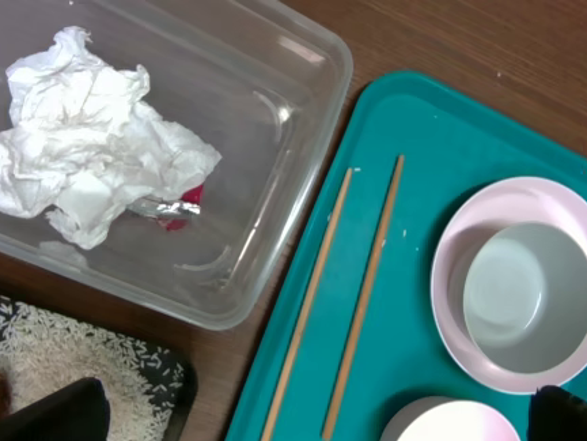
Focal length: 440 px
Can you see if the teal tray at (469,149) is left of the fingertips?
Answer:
no
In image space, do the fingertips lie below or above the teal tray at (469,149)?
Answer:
below
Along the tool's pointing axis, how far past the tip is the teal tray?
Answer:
31.7 cm
